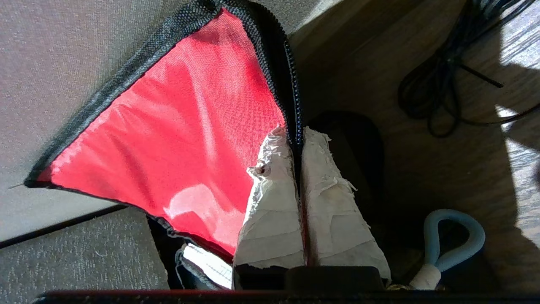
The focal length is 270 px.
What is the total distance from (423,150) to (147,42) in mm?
216

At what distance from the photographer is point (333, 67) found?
257mm

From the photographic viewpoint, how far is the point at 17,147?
227mm

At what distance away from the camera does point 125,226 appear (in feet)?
2.41

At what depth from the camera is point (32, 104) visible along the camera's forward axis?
18.1 centimetres

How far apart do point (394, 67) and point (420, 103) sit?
0.04 meters

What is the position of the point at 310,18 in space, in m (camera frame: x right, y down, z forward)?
(0.029, -0.098, 0.198)

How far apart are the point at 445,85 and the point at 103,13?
0.22 metres

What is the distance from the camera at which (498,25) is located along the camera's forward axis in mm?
168

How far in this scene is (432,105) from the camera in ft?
0.68

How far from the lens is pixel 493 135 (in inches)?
7.29

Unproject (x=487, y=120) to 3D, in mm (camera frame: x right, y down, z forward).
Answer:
(149, -23, 185)

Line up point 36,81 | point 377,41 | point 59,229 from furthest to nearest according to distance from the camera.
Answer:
point 59,229
point 377,41
point 36,81

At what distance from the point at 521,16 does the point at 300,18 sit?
0.13 m

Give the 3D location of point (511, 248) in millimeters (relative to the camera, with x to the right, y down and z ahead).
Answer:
(177, 70, 199)

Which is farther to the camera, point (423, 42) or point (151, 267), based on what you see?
point (151, 267)

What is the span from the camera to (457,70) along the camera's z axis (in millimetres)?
190

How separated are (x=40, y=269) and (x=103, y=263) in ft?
0.40

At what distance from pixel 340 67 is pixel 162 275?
73.4cm

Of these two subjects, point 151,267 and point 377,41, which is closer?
point 377,41

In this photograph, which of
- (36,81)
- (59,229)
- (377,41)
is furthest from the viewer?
(59,229)

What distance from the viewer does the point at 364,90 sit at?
24.5cm

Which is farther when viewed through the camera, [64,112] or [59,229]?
[59,229]
